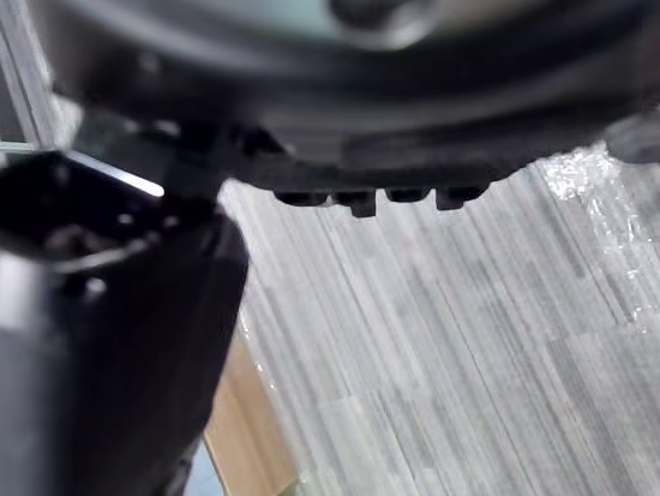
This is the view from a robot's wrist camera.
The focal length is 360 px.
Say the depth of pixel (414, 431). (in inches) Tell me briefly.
29.6 inches or so.
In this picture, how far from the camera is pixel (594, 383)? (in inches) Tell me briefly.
Pixel (594, 383) sits about 23.3 inches away.
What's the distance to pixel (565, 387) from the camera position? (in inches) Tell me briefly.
I'd estimate 24.2 inches.
